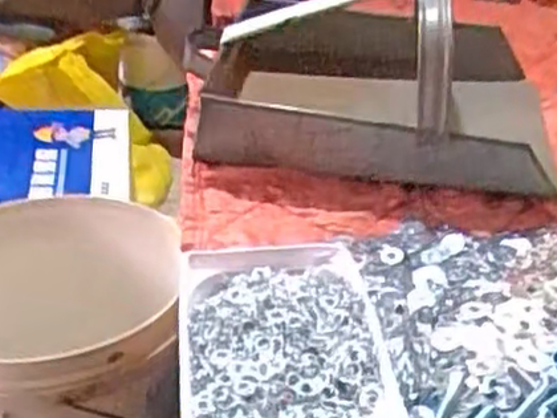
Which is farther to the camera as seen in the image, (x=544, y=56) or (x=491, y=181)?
(x=544, y=56)

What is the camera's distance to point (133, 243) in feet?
3.085

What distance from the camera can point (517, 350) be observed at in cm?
61.2

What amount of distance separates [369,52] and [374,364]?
0.471m

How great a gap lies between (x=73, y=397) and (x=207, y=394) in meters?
0.240

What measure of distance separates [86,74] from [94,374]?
0.722 meters

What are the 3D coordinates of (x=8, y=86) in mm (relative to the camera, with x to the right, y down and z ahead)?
(-450, -205, 1453)

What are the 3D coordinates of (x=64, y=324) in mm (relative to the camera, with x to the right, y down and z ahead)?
(-228, 124, 921)

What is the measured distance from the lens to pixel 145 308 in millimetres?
927

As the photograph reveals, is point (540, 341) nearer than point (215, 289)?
Yes

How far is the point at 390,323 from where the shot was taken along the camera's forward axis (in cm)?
67.2

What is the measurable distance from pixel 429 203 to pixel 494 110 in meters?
0.228

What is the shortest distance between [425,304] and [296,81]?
0.423 m

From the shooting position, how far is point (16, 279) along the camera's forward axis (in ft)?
3.104

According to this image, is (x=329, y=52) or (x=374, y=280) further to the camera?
(x=329, y=52)

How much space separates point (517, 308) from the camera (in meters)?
0.654

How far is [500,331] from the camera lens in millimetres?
635

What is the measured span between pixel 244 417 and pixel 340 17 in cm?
47.6

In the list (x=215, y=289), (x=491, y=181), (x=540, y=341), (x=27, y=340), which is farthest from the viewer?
(x=27, y=340)

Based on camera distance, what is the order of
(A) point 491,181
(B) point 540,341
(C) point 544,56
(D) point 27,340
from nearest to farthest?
(B) point 540,341, (A) point 491,181, (D) point 27,340, (C) point 544,56

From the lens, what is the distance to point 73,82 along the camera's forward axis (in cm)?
140.1

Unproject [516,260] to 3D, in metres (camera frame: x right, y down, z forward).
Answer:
(0.213, 0.046, 0.728)

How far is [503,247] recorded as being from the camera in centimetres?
75.2
